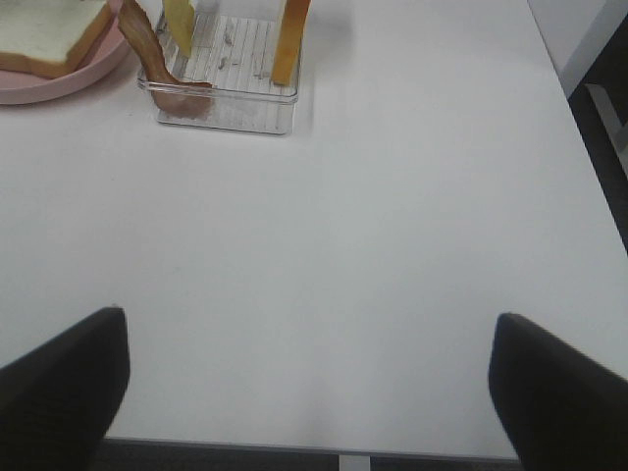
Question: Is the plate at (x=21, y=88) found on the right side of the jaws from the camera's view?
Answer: nope

